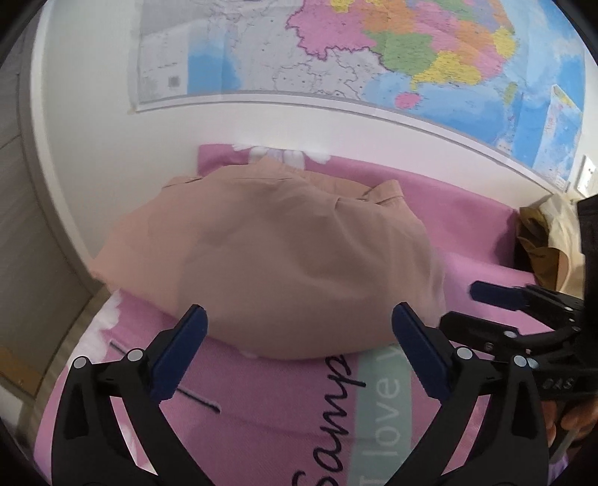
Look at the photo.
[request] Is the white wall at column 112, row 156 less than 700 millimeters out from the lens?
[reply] Yes.
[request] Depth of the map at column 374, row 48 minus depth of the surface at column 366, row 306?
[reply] Around 44 millimeters.
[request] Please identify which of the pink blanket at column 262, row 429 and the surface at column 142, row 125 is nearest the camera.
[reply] The pink blanket at column 262, row 429.
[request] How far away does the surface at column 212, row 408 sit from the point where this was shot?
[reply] Around 129 millimeters.
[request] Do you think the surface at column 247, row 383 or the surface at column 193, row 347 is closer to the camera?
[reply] The surface at column 193, row 347.
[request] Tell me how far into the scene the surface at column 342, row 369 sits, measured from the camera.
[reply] Around 162 millimeters.
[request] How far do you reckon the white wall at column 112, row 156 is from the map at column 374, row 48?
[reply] Around 625 millimeters.
